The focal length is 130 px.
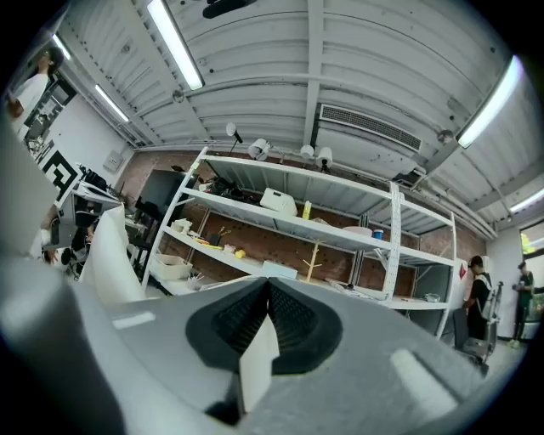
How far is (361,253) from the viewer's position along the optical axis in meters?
1.227

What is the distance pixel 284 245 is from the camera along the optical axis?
1.450 m

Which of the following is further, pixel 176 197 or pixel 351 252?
pixel 351 252

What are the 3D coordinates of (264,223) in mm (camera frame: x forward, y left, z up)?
(1331, 51, -85)

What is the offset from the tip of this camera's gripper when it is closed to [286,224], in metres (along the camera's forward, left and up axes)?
(1.050, -0.156, -0.036)

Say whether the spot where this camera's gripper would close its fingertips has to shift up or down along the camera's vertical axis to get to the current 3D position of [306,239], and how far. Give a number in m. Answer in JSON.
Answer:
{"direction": "down", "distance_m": 0.217}

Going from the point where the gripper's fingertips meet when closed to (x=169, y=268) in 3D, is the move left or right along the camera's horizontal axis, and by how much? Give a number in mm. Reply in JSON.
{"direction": "left", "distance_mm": 815}

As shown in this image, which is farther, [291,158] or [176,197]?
[291,158]

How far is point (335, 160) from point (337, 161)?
2.6cm

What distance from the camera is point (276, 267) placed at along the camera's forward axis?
0.842 meters

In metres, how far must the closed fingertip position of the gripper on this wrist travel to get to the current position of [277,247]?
1.390

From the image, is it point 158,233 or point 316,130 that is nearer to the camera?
point 158,233

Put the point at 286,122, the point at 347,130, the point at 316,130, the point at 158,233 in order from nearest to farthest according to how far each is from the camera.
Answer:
the point at 158,233
the point at 347,130
the point at 316,130
the point at 286,122

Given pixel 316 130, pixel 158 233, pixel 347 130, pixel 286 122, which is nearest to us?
pixel 158 233

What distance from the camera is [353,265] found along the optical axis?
120.9 cm

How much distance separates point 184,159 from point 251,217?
2.098m

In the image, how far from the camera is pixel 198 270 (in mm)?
1476

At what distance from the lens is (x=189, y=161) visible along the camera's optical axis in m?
2.135

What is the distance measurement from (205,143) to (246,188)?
1352 millimetres

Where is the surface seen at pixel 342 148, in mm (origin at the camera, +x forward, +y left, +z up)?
(1327, -887, 807)

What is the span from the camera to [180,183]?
54.43 inches

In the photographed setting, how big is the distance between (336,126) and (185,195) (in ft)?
6.035

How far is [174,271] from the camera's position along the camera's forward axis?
2.988ft

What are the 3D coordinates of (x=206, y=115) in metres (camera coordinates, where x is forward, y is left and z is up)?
(1.753, 1.075, 1.704)

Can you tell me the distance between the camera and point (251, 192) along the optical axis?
67.08 inches

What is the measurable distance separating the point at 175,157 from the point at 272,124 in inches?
84.80

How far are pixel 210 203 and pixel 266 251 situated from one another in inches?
32.43
